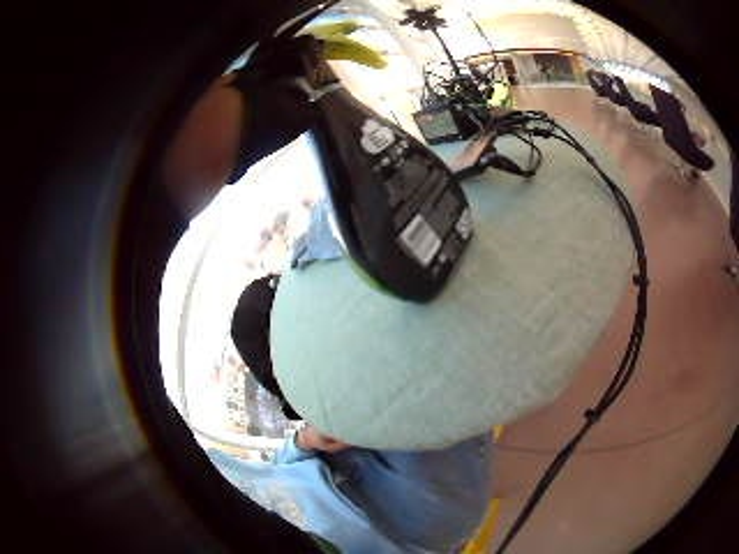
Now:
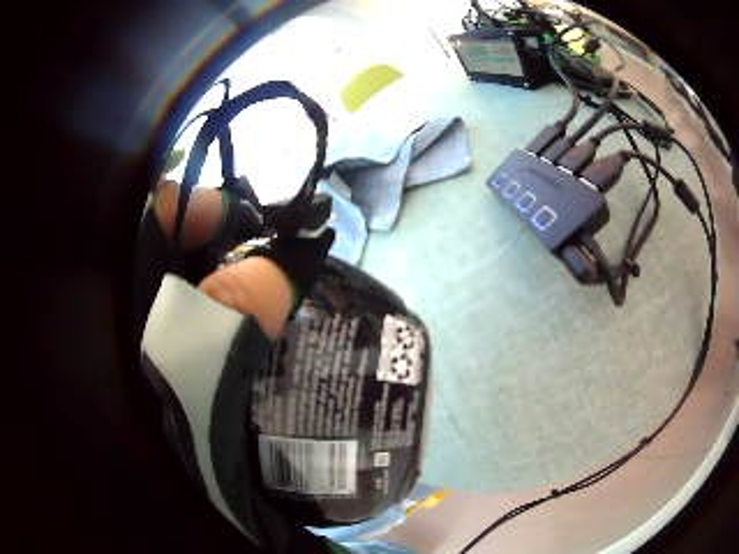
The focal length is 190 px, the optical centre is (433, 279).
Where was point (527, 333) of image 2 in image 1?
[491, 217]
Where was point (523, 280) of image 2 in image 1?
[480, 199]
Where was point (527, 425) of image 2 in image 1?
[521, 268]
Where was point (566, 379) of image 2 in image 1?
[530, 229]
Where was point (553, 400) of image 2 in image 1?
[529, 244]
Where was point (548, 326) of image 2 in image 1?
[502, 211]
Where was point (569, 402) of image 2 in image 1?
[542, 241]
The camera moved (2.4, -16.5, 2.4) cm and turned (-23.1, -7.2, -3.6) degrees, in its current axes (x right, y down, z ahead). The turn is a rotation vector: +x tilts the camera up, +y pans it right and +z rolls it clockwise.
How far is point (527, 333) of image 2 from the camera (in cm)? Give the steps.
Match in image 1: (491, 217)
Lens distortion: too large to triangulate
Depth: about 11.6 cm
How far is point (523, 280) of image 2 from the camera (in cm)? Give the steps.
Match in image 1: (480, 199)
Lens distortion: small
Corrected for the turn = (480, 199) rotated by (23.1, 7.2, 3.6) degrees = (537, 80)
Disparity in y = 80 - 280 = -200 px
Pixels from centre = 80 - 279 = -199 px
Depth = (focal length * move down - pixels from centre * move ahead) / disparity = (190 * (-16.5) - (-199) * 2.4) / (-200) = (-3135 - (-477.6)) / (-200) = -2657.4 / (-200) = 13.3 cm
